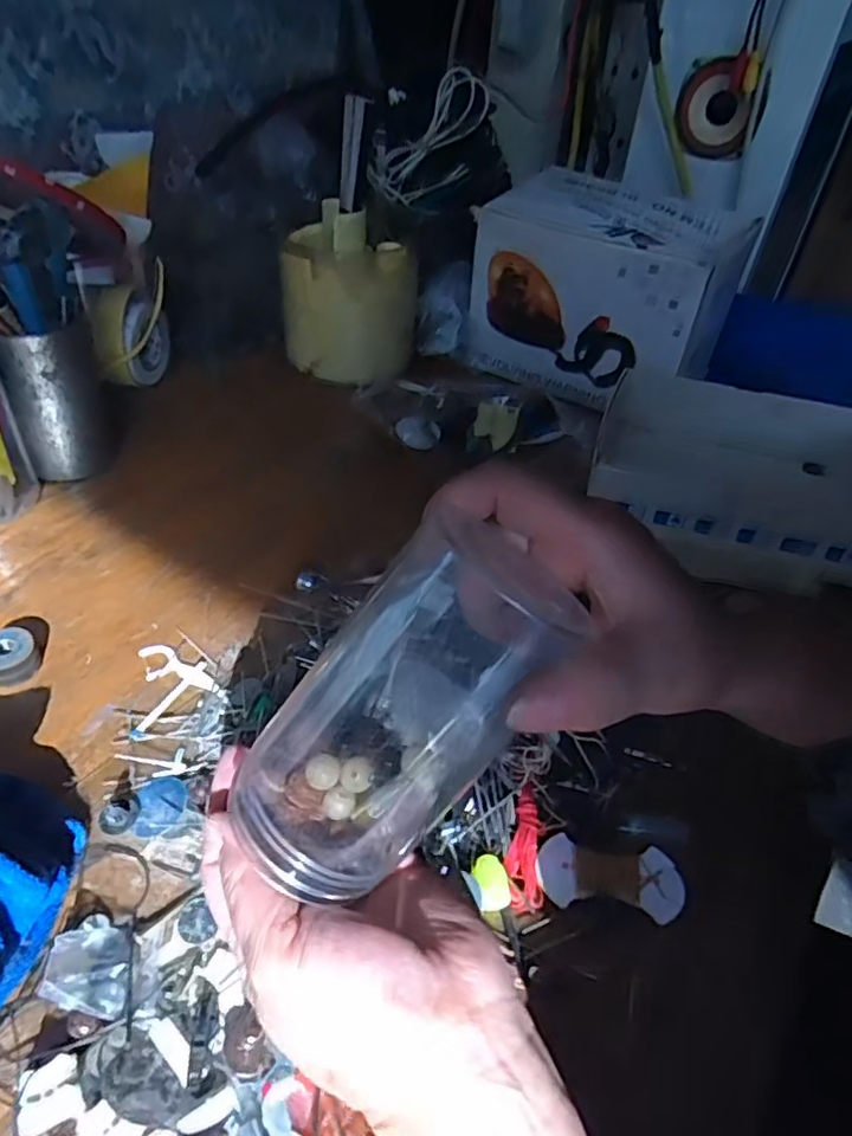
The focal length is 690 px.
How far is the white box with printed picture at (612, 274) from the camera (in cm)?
62.4
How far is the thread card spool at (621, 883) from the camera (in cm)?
31.5
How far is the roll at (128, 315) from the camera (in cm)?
57.0
